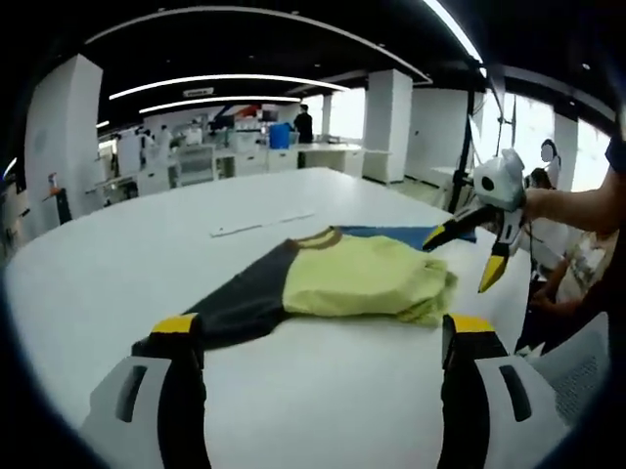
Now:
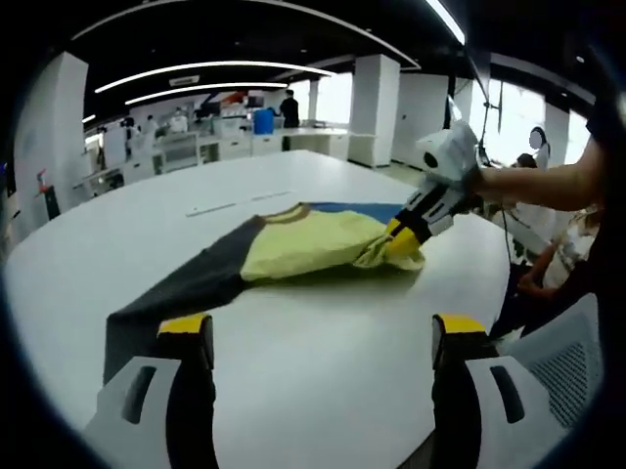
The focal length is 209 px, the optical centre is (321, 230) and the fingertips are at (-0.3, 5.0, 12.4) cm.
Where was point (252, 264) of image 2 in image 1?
[292, 291]
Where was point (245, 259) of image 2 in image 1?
[284, 286]
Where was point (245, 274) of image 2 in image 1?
[286, 304]
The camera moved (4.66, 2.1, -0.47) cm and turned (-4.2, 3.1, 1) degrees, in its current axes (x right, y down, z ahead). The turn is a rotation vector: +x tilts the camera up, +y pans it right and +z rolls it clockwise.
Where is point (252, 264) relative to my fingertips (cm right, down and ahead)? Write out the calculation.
In image 1: (292, 291)
Lens distortion: too large to triangulate
Depth ≈ 28.5 cm
Right of the camera ≈ -9.9 cm
Down from the camera ≈ 4.8 cm
From the fingertips = (right, down, depth) - fingertips = (-9.9, 4.8, 28.5) - (-0.3, 5.0, 12.4) = (-9.6, -0.2, 16.1) cm
Would closing now pinch that exact spot? no
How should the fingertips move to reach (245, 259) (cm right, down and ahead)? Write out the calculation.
In image 1: (284, 286)
Lens distortion: too large to triangulate
Depth ≈ 31.5 cm
Right of the camera ≈ -12.0 cm
Down from the camera ≈ 4.6 cm
From the fingertips = (right, down, depth) - fingertips = (-12.0, 4.6, 31.5) - (-0.3, 5.0, 12.4) = (-11.7, -0.4, 19.1) cm
Would closing now pinch that exact spot? no
